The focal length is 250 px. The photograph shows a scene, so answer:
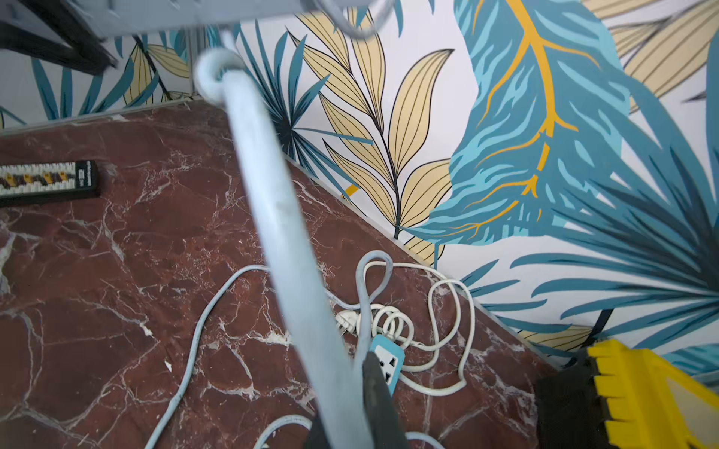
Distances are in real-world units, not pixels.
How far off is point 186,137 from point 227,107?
616 millimetres

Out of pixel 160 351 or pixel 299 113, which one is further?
pixel 299 113

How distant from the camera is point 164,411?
0.28m

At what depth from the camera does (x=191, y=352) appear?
31.7cm

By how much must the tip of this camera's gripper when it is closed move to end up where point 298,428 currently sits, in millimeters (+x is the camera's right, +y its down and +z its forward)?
(-68, 187, 213)

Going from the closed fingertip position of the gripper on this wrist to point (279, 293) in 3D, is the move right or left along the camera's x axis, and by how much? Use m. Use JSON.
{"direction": "left", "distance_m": 0.017}

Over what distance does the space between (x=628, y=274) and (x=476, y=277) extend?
9.01 inches

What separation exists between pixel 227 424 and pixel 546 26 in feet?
2.02

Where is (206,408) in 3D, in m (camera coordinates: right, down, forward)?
(-0.170, 0.202, 0.291)

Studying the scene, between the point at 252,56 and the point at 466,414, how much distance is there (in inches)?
30.88

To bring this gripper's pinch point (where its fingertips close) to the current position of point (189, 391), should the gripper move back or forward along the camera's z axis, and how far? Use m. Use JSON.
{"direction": "forward", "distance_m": 0.200}

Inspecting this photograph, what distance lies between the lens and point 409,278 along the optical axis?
1.708 ft

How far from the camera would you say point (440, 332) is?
464 millimetres

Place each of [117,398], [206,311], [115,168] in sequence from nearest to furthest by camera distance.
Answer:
1. [117,398]
2. [206,311]
3. [115,168]

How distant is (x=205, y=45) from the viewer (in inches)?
25.46

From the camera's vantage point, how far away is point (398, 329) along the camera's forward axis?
0.39m

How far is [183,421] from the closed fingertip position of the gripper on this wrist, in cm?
30.6

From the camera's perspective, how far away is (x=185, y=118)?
0.59 meters

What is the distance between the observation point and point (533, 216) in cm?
44.4

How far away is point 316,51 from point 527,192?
1.541 feet

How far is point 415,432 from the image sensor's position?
34.0 centimetres

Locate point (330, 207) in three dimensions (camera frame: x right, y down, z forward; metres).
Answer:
(-0.051, -0.028, 0.575)

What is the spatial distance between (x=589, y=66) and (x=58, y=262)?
74.1 centimetres

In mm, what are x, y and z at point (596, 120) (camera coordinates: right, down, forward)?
(341, -131, 353)

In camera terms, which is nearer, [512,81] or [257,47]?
[512,81]

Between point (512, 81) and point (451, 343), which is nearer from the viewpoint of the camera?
point (512, 81)

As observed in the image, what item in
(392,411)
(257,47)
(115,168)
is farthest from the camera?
(257,47)
